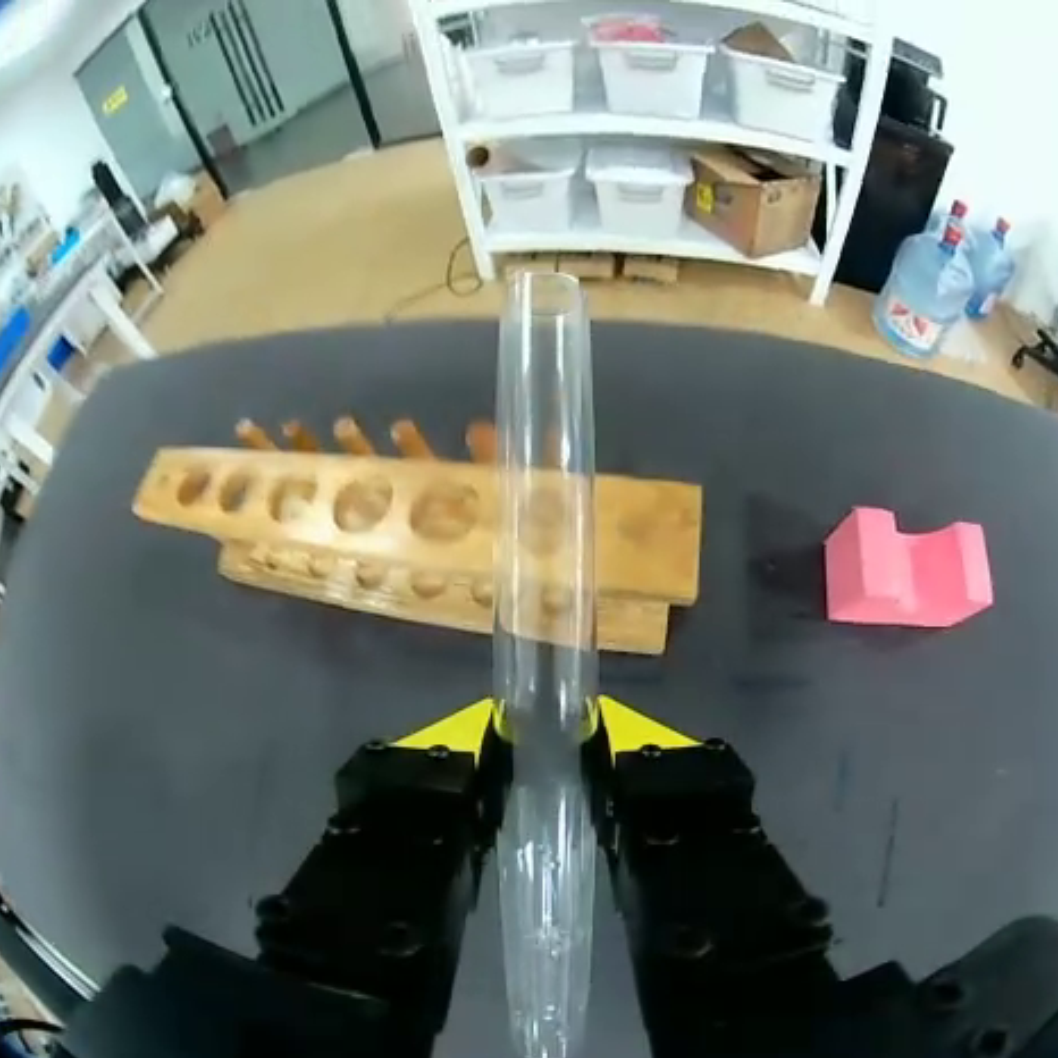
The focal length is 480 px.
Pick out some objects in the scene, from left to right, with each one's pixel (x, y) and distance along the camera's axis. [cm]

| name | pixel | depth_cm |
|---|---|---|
| wooden test tube rack | [414, 536] | 13.9 |
| white plastic bin | [527, 185] | 112.1 |
| white metal shelf | [586, 232] | 125.4 |
| white plastic bin | [639, 189] | 108.0 |
| cardboard box | [648, 269] | 134.0 |
| cardboard box | [759, 203] | 100.1 |
| pink block | [877, 573] | 16.7 |
| large water bottle | [929, 284] | 94.0 |

